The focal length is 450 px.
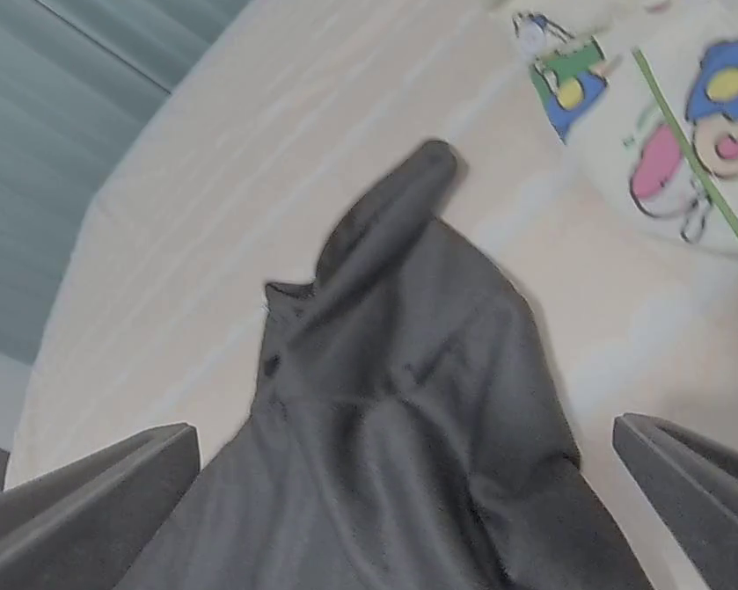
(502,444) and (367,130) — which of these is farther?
(367,130)

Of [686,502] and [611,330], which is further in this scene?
[611,330]

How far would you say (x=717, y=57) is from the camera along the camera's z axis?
0.11 metres

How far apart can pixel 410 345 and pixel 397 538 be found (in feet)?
0.24

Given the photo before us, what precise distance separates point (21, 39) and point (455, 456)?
64.99 inches

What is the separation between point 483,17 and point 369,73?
0.11 metres

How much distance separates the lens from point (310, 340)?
213mm

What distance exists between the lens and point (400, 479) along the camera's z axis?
0.503ft

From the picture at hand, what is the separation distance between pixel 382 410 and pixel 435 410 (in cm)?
2.1

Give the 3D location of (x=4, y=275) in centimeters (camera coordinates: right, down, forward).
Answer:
(-156.7, -1.7, 167.8)

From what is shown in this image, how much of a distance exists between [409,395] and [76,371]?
577mm

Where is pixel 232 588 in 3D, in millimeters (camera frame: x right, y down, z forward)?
(-67, 146, 207)

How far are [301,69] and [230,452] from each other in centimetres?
37.6

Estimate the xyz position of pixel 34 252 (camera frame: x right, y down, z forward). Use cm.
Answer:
(-137.7, -11.9, 164.2)

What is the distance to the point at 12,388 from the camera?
1.94 m

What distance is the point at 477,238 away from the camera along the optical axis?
7.77 inches

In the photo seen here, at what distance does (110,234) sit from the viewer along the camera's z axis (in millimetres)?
778

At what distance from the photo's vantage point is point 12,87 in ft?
3.82

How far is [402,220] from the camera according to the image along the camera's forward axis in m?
0.21

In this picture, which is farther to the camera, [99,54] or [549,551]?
[99,54]

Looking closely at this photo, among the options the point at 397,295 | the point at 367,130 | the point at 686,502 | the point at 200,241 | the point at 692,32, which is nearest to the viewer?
the point at 686,502

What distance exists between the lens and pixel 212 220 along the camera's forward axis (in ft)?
1.39

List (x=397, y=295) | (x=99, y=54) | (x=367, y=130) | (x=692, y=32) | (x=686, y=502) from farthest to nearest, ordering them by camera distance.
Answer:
(x=99, y=54) → (x=367, y=130) → (x=397, y=295) → (x=692, y=32) → (x=686, y=502)
